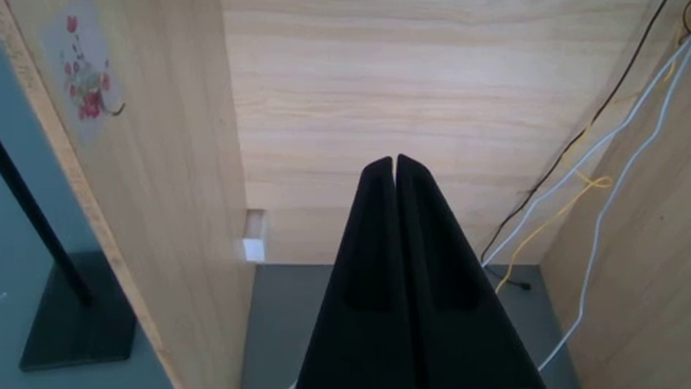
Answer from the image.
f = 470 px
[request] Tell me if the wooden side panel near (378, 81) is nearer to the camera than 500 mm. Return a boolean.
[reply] false
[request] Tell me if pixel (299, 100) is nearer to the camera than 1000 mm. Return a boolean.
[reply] true
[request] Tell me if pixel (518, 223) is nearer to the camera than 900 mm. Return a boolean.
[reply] false
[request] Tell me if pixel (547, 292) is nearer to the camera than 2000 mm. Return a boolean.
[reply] true
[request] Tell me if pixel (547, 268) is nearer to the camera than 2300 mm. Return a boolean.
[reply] true
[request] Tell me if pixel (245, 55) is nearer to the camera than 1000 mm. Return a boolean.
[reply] true
